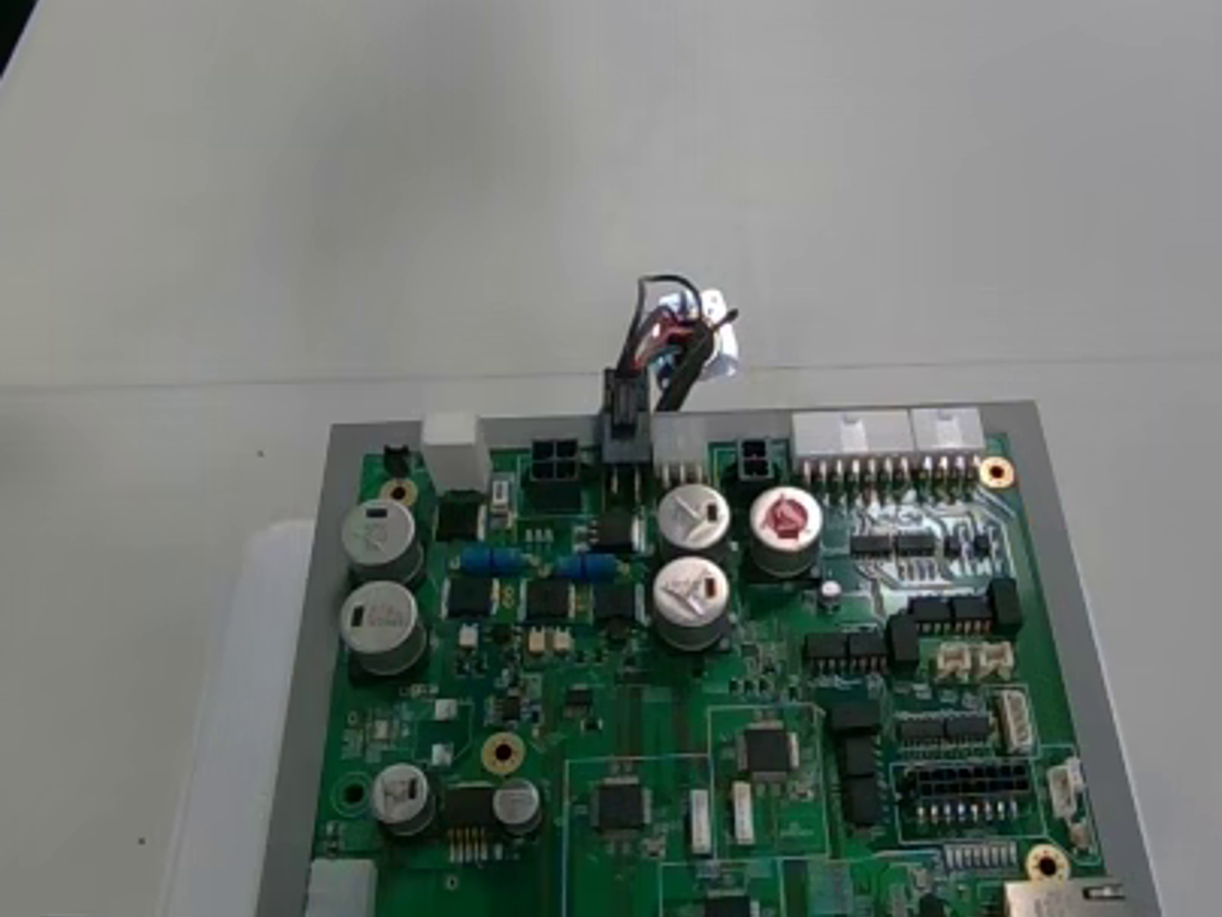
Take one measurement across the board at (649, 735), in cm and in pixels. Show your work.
Physical size ≈ 17.2 cm
Opposite edges: (324, 749), (1071, 717)
Size in pixels = √((1071 - 324)² + (749 - 717)²) = 748 px
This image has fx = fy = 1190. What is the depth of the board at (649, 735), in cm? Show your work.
Depth = focal length · physical size / size in pixels = 1190 · 17.2 / 748 = 27.4 cm
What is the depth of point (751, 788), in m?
0.266
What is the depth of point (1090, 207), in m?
0.573
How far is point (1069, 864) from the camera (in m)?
0.255
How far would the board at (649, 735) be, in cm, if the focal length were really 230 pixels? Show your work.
Depth = focal length · physical size / size in pixels = 230 · 17.2 / 748 = 5.3 cm
